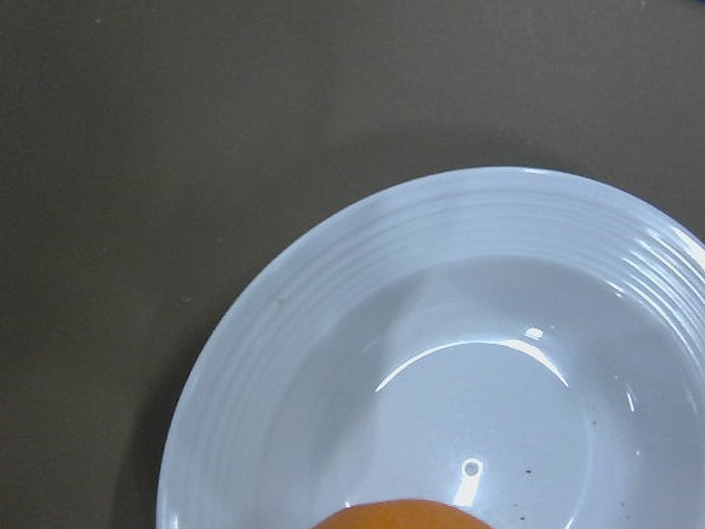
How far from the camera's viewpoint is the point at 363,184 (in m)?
0.220

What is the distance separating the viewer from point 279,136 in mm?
215

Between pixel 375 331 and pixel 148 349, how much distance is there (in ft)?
0.267

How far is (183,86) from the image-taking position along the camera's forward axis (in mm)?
210

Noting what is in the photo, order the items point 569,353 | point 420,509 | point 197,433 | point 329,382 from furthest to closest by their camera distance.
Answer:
point 569,353 > point 329,382 > point 197,433 > point 420,509

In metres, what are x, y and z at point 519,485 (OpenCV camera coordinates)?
(0.065, 0.086, 0.227)

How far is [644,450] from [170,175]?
0.674ft

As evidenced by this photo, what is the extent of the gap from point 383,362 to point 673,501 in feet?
0.401

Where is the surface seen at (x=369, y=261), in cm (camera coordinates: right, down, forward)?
(0.5, -0.1, 18.8)

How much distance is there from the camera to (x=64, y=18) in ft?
0.669

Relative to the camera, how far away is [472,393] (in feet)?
0.728

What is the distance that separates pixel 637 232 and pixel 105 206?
0.184 metres

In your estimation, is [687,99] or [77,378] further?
[687,99]

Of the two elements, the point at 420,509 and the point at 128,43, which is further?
the point at 128,43

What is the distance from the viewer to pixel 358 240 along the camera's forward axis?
0.185m

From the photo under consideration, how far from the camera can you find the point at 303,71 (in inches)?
8.49

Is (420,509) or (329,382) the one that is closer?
(420,509)

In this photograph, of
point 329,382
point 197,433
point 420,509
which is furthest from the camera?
point 329,382

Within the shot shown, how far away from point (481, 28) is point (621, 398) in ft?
0.497

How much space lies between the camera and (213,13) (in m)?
0.211

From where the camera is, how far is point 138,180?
0.687 feet

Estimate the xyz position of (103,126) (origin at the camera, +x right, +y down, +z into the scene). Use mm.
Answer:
(-87, -48, 207)

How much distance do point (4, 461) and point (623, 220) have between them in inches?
9.00
